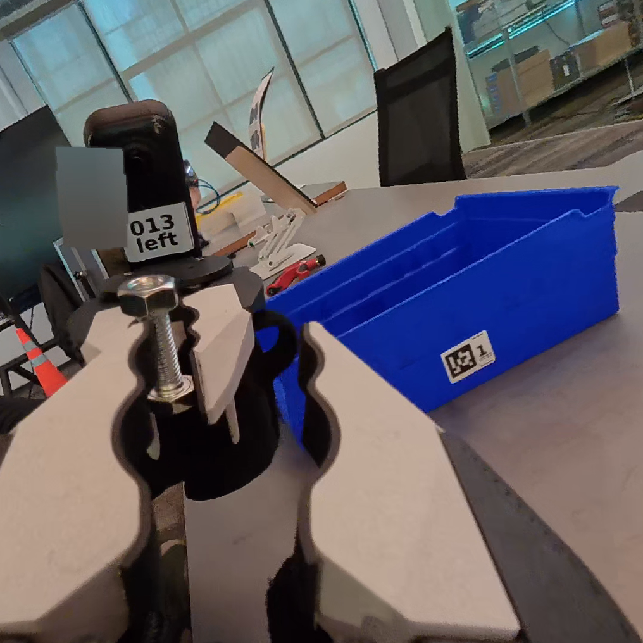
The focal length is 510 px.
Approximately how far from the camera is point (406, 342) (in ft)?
1.336

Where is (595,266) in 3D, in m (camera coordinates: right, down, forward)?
(0.204, -0.038, 0.444)

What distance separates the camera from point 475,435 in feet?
1.290

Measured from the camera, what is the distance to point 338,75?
17.361 feet

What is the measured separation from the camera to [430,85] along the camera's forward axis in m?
1.708

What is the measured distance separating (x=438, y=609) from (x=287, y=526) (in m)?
0.334

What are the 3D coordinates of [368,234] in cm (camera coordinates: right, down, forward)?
(9.1, -18.6, 120.0)

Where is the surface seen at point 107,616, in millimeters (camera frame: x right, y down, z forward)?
(-29, 40, 61)

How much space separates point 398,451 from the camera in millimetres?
91

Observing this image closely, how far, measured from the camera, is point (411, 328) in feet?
1.327

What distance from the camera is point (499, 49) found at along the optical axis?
17.026 ft

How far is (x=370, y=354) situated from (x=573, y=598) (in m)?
0.330

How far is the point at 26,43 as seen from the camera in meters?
4.333

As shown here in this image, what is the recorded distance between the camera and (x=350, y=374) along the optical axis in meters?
0.112
